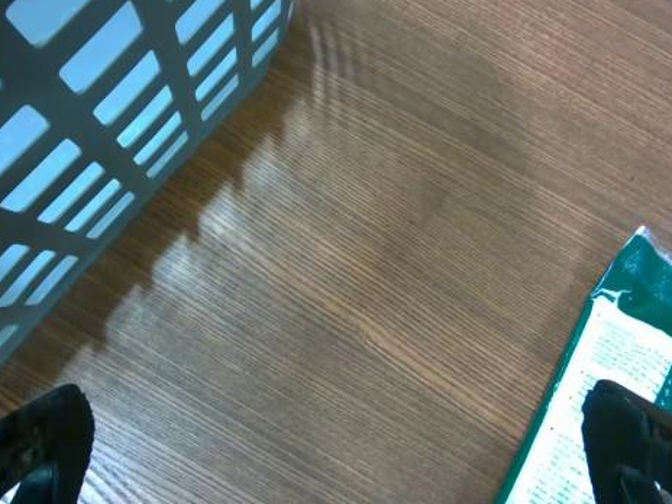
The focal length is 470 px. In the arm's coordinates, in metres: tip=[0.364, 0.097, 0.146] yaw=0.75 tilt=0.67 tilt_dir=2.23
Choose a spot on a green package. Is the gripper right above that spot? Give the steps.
Green package: pixel (666, 338)
Spot straight below the gripper: (316, 369)
Gap right in the picture ≈ 0.193 m
Gap up in the picture ≈ 0.018 m
Picture right, in the arm's axes = (cos(yaw), sin(yaw)) = (cos(0.75), sin(0.75)) = (0.732, 0.682)
Picture up, in the arm's axes = (-sin(yaw), cos(yaw)) = (-0.682, 0.732)
Move = gap right × picture right + gap up × picture up = 0.193 × (0.732, 0.682) + 0.018 × (-0.682, 0.732) = (0.129, 0.145) m
Target = tip + move = (0.364, 0.097) + (0.129, 0.145) = (0.493, 0.242) m
Distance to move = √(0.129² + 0.145²) = 0.194 m
Lined up (within 0.02 m)? 0.194 ≥ 0.02, so no
